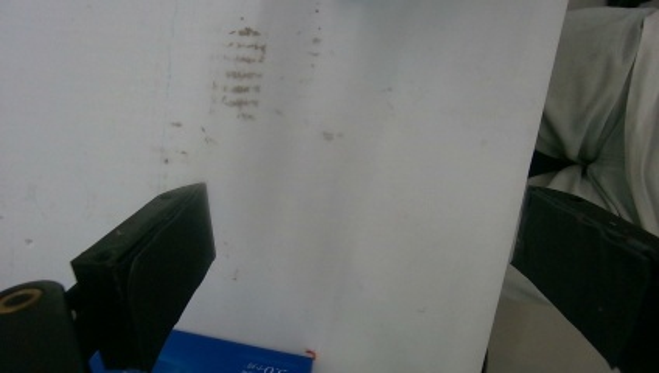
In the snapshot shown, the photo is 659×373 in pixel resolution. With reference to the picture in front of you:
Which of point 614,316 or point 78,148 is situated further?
point 78,148

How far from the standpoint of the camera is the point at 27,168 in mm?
288

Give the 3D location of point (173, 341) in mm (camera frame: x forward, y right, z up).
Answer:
(285, -133, -131)

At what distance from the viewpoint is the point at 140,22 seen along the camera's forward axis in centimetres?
27.0

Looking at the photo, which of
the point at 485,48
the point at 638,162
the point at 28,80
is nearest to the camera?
the point at 485,48

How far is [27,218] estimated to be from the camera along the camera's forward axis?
0.960 ft

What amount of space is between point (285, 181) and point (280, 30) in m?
0.119

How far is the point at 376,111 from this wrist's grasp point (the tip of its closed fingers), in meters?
0.170

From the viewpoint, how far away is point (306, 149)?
0.273 metres

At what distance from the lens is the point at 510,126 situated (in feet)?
0.863

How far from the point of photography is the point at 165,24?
10.60 inches

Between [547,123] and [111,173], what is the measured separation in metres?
0.479

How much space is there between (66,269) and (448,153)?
343 millimetres

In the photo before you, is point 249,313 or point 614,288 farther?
point 249,313

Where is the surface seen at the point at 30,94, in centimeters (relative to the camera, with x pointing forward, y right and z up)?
(28.1, -25.2, 7.8)

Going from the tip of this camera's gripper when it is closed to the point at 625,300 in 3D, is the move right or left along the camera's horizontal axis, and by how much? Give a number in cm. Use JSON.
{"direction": "right", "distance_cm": 4.6}

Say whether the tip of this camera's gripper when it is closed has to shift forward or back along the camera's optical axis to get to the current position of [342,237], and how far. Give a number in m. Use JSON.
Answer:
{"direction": "forward", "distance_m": 0.165}

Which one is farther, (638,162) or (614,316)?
(638,162)

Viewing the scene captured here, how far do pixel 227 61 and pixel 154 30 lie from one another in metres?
0.065

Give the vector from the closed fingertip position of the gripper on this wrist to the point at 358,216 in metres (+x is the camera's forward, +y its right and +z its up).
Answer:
(0.163, 0.014, -0.017)

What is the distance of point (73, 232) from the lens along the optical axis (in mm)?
291

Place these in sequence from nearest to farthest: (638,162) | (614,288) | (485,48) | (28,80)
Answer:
(614,288) → (485,48) → (28,80) → (638,162)

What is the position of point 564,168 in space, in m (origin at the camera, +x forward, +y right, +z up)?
(0.441, 0.310, 0.024)

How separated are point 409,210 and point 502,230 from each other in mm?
77

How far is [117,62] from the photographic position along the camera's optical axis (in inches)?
10.81

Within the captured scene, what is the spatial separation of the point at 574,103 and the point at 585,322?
1.349 ft

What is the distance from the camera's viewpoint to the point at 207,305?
0.290 m
